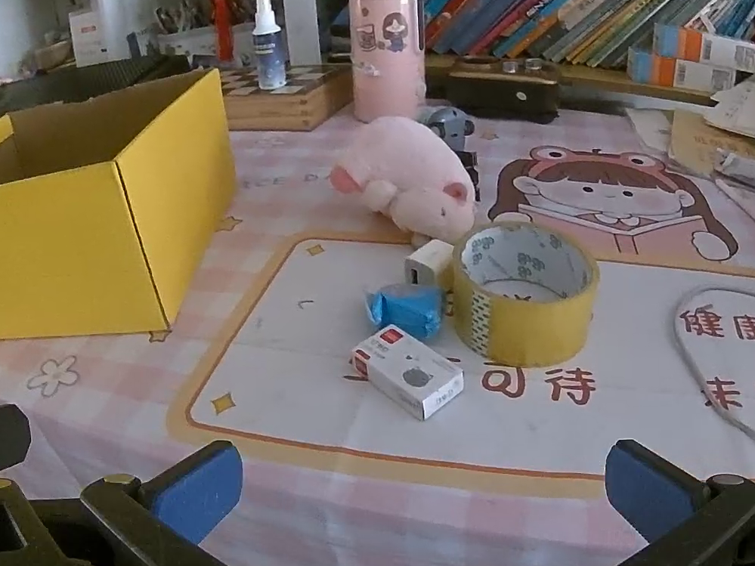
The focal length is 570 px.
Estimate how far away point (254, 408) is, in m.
0.284
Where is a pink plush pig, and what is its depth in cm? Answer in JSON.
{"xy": [406, 175], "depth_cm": 37.5}
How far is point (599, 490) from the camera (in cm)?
23.9
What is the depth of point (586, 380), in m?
0.296
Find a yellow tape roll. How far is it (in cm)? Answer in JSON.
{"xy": [524, 281], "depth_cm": 36.8}
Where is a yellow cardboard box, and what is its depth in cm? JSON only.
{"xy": [70, 219], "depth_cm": 27.9}
